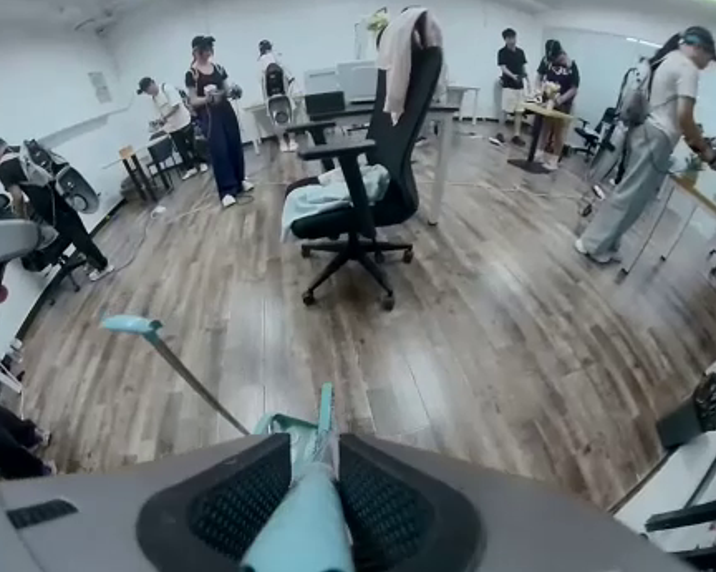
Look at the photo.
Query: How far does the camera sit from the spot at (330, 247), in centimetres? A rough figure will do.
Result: I'd say 142 centimetres.
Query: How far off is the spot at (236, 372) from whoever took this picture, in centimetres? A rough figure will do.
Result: Depth: 98 centimetres.
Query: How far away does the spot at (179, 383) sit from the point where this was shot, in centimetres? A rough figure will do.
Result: It's 92 centimetres away.
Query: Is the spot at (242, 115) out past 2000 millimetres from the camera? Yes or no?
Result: yes
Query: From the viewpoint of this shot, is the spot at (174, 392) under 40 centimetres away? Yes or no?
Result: no
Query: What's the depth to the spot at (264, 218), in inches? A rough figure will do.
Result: Depth: 78 inches.
